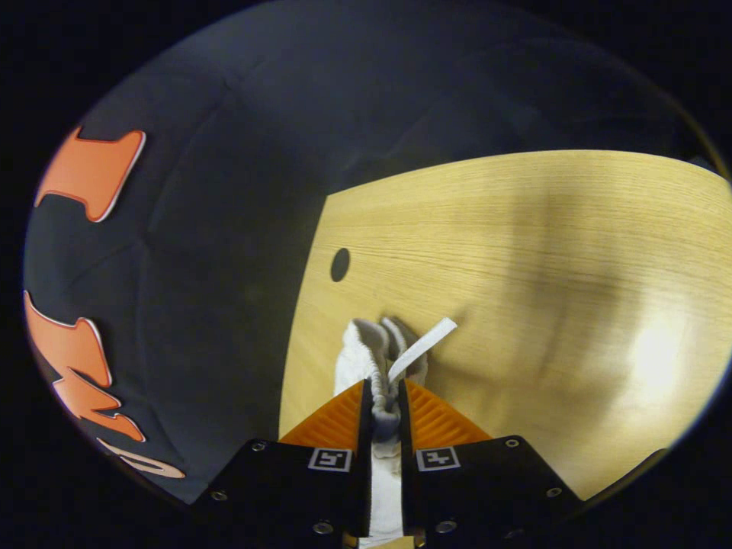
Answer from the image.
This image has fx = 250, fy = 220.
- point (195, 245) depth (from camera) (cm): 28.9
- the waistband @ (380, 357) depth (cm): 15.7
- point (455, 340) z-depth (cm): 17.8
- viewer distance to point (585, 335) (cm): 9.9
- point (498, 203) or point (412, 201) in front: point (498, 203)
